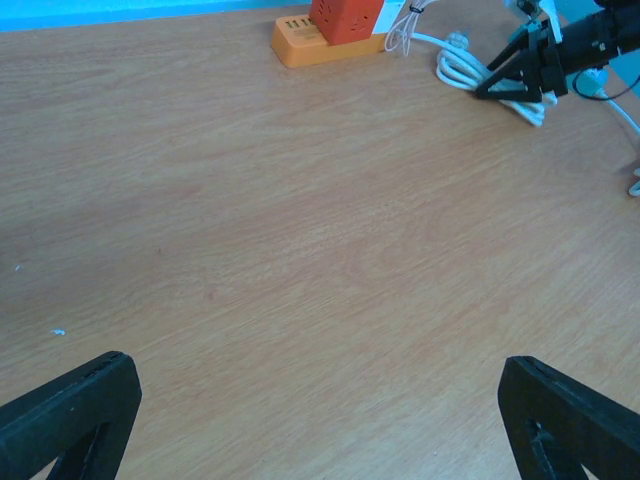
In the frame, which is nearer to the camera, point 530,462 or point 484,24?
point 530,462

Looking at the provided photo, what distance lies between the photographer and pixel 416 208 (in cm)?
42.6

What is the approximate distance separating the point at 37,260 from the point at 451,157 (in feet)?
1.426

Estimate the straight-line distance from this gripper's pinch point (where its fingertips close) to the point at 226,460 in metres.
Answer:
0.230

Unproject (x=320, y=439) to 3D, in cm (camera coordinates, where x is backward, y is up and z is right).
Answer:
(-30.0, -15.6, 0.3)

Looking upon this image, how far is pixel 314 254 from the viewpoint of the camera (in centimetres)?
36.8

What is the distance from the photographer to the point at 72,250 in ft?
1.014

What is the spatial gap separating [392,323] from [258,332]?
0.404ft

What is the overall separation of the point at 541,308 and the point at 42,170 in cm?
49.9

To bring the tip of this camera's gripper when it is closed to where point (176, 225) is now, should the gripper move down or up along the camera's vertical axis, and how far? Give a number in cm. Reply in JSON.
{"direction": "up", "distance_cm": 4.4}

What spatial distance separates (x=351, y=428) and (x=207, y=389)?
11.7cm

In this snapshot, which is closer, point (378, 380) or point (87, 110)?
point (378, 380)

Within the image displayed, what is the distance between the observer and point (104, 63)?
1.294 feet

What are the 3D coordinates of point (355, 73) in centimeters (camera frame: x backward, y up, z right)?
(-49.4, 20.7, 4.9)

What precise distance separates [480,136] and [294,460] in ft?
1.428

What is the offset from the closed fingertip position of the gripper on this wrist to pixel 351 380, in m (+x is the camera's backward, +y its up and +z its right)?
(-0.231, -0.086, 0.028)

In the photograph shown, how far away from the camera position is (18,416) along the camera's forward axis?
0.062m

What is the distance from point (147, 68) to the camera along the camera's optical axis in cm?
40.6

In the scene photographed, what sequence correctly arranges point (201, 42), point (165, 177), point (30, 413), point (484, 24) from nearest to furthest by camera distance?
point (30, 413) < point (165, 177) < point (201, 42) < point (484, 24)

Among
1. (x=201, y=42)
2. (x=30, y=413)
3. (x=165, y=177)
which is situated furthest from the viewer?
(x=201, y=42)

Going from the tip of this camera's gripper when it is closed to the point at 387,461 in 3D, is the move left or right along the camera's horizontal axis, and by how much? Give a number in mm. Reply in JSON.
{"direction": "right", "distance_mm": 55}

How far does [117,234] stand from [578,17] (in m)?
0.871

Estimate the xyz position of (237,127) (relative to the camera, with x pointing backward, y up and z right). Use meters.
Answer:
(-0.406, 0.114, -0.082)

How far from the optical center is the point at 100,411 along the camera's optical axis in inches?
3.14

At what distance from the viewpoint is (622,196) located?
538 mm

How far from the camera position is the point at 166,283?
318 mm

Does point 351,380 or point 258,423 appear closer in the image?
point 258,423
